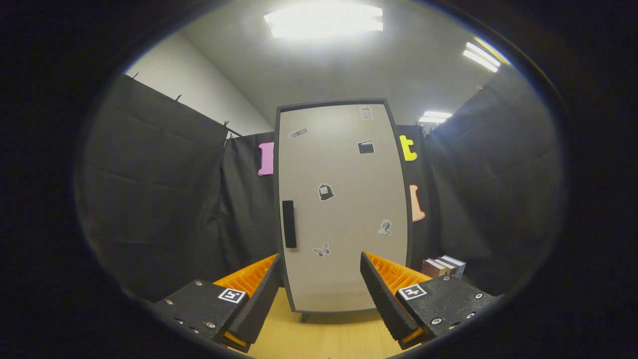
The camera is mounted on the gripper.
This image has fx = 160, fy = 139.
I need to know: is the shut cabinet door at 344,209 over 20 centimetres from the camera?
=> Yes
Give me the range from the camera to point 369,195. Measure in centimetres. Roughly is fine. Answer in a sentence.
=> Looking through the camera, point 369,195 is about 39 centimetres away.
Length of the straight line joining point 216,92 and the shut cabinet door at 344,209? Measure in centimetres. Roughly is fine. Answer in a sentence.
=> The direct distance between point 216,92 and the shut cabinet door at 344,209 works out to 227 centimetres.
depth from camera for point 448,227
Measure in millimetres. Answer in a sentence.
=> From where the picture was taken, point 448,227 is about 848 millimetres away.
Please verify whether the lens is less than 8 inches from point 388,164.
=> No
